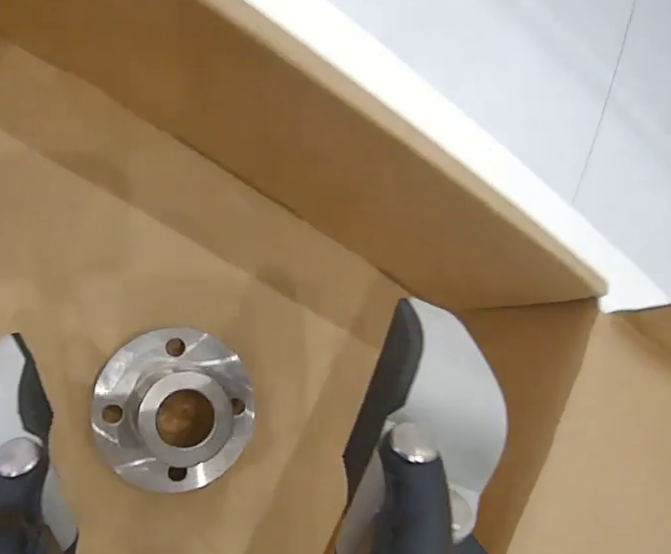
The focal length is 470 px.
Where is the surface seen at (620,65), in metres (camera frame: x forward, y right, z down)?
(0.976, 0.524, -0.388)

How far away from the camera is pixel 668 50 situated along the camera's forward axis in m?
1.082

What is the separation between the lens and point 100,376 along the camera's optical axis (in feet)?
0.430

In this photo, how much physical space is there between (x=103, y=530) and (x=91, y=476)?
0.72 inches

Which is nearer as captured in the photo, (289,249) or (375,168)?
(375,168)

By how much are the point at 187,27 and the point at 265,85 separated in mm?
22

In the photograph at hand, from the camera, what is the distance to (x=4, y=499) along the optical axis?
65mm

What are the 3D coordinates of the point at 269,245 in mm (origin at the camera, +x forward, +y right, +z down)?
(162, -23, -10)

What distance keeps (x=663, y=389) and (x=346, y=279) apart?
0.099 meters

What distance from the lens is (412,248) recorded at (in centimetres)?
16.1

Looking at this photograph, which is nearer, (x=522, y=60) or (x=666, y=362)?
(x=666, y=362)

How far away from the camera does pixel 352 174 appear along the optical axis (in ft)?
0.443

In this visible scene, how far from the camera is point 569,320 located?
0.501 ft

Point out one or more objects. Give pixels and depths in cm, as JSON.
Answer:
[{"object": "metal flange", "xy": [173, 423], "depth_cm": 14.1}, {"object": "cardboard box", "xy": [240, 82], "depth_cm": 11.5}]

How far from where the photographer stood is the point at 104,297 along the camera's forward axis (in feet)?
0.449

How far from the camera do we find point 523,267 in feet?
0.486

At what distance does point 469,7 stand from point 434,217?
78.6 cm

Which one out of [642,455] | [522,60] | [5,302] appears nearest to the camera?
[5,302]
